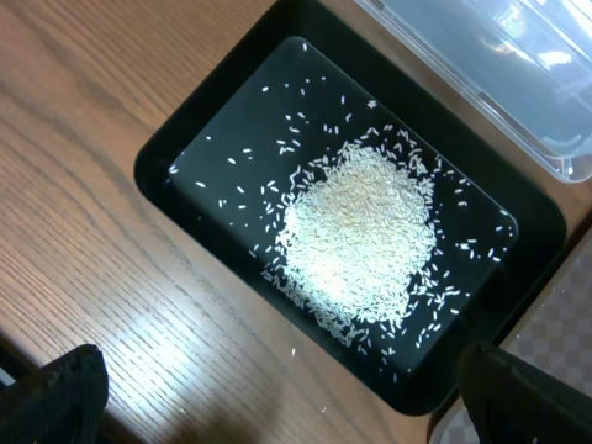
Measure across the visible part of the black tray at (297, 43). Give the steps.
Real span ≈ 19.6 cm
Edge pixels: (271, 302), (440, 106)
Apparent span = √((440 - 271)² + (302 - 106)²) = 259 px
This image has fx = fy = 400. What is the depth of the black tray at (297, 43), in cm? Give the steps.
Depth = focal length · real span / apparent span = 400 · 19.6 / 259 = 30.3 cm
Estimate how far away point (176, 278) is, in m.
0.31
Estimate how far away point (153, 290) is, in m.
0.30
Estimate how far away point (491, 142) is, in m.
0.33
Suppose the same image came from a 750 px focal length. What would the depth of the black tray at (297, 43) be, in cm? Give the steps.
Depth = focal length · real span / apparent span = 750 · 19.6 / 259 = 56.8 cm
